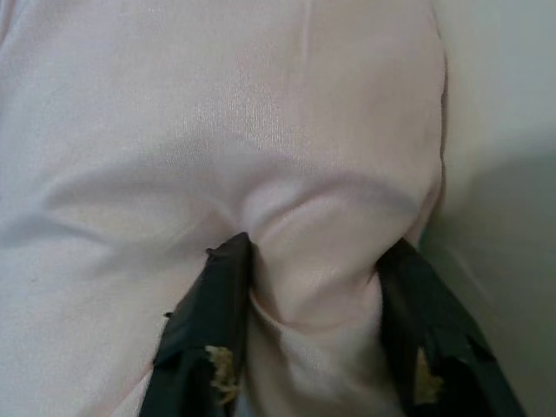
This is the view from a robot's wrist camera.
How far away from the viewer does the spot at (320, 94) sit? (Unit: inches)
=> Looks like 3.3 in.
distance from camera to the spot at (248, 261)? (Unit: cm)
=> 9.1 cm.
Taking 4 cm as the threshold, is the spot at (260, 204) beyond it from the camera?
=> Yes.
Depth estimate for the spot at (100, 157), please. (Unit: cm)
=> That's 10.1 cm.
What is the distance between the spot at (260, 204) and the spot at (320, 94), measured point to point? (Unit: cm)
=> Around 3.0 cm.
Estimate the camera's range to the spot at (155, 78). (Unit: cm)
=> 9.9 cm, roughly.
